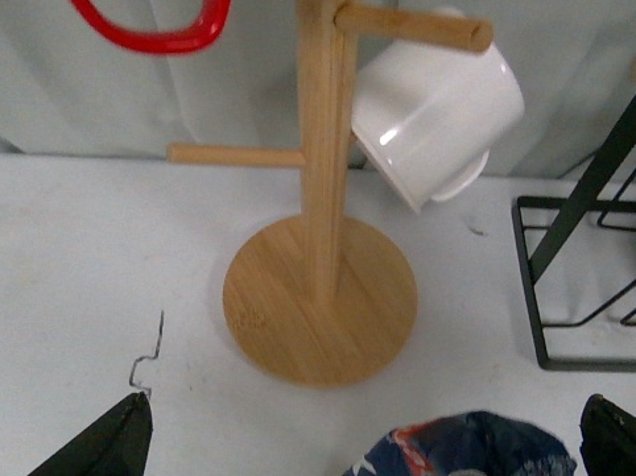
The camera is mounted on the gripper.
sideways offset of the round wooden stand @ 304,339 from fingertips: 1.2 centimeters left
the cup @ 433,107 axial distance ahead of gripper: 15.1 centimeters
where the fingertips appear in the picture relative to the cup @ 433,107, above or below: below
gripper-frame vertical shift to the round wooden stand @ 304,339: 12.3 centimeters down
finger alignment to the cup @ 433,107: 4.4 centimeters right and 2.5 centimeters up
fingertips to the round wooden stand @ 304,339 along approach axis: 19.1 centimeters
